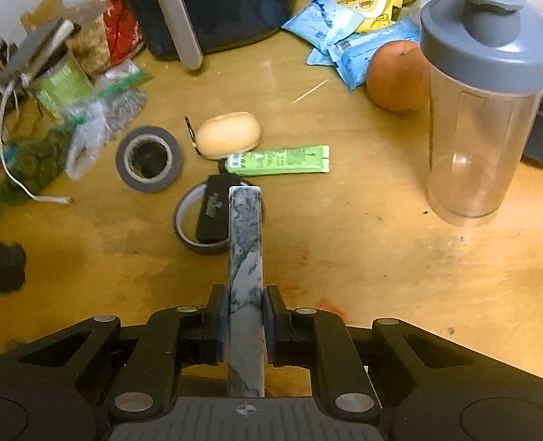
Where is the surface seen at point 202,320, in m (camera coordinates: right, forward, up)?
(-0.019, 0.104, -0.029)

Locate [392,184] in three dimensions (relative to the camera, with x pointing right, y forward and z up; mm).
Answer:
(112, 339, 33)

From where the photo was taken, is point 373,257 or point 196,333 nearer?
point 196,333

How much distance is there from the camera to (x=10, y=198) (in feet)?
1.520

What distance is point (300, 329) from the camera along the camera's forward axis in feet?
0.337

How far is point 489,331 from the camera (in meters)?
0.243

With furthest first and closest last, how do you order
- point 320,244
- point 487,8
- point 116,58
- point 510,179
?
point 116,58
point 320,244
point 510,179
point 487,8

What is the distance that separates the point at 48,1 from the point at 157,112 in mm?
687

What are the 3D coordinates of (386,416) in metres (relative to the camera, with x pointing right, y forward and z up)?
(0.019, 0.055, -0.032)

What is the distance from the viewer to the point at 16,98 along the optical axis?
65.6 cm

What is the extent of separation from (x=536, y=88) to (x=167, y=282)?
32.8 centimetres

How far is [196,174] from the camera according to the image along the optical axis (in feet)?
1.343

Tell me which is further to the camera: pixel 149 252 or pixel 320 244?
pixel 149 252

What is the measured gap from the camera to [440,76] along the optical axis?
197 mm

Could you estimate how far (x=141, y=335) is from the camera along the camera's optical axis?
0.084 metres

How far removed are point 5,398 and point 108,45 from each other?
751 millimetres

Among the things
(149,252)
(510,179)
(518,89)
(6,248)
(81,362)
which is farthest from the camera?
(149,252)

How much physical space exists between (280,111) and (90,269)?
28.2 cm

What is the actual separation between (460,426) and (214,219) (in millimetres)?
308

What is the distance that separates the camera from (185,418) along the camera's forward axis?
52 millimetres

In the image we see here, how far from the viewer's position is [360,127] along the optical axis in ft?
1.275

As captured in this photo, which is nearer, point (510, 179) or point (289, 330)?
point (289, 330)

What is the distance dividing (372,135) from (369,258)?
5.60 inches
